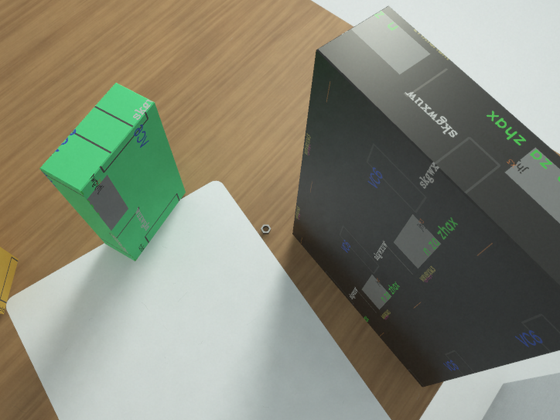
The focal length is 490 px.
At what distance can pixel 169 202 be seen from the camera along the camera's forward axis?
1.728ft

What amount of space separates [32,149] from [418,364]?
0.480 m

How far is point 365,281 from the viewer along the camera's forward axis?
0.431 meters

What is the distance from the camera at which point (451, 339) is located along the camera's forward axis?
1.161 ft

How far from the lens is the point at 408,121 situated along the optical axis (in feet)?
0.843

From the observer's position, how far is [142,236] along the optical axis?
506 mm

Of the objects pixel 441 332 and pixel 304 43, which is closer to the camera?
pixel 441 332

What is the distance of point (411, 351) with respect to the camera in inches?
17.27

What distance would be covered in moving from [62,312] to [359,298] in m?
0.297

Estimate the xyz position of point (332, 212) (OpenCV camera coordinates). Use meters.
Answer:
(0.043, 0.002, 0.399)

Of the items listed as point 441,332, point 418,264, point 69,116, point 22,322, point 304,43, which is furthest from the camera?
point 304,43

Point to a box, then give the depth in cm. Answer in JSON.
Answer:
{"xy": [440, 209], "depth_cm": 26.6}

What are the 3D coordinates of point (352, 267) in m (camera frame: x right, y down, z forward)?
(0.065, 0.051, 0.438)

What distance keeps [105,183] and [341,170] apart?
0.621ft

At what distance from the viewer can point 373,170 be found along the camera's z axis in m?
0.302

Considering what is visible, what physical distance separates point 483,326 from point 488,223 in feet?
0.312

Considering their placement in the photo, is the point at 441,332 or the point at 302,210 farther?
the point at 302,210

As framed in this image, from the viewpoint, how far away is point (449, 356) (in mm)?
374
